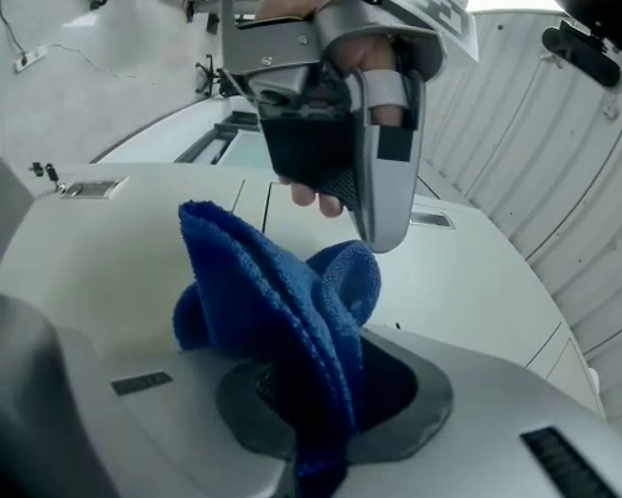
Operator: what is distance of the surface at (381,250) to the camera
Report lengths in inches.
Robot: 4.4 in.
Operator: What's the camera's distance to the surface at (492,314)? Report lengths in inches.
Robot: I'd say 5.5 in.
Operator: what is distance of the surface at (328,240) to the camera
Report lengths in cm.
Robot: Depth: 17.2 cm.
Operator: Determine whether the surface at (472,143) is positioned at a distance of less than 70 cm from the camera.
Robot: No
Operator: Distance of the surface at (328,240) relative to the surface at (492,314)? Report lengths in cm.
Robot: Approximately 19.3 cm.
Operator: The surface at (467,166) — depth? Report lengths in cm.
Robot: The surface at (467,166) sits about 116.7 cm away.
